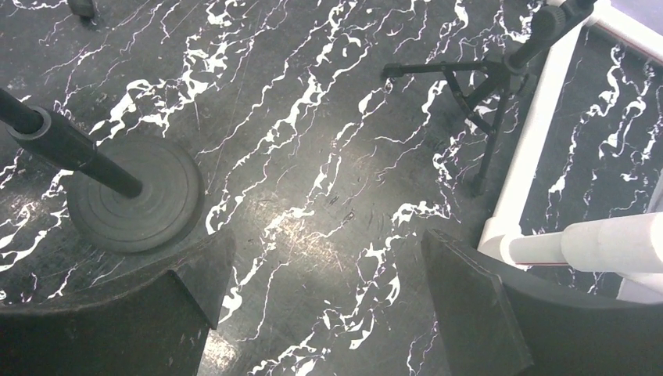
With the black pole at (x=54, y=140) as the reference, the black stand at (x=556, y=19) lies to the right in the picture.
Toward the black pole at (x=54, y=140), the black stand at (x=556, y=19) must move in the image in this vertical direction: down.
